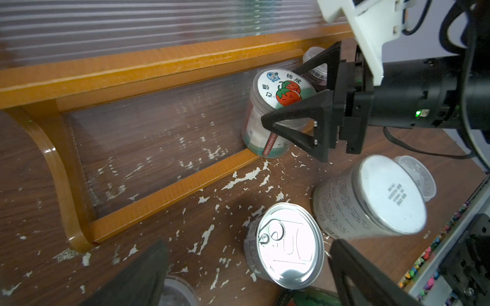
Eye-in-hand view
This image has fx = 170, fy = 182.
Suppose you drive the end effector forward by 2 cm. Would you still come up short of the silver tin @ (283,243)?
yes

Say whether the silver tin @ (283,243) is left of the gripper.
no

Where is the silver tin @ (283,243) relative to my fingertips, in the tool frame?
right 3.7 cm, then down 7.0 cm, then forward 5.4 cm

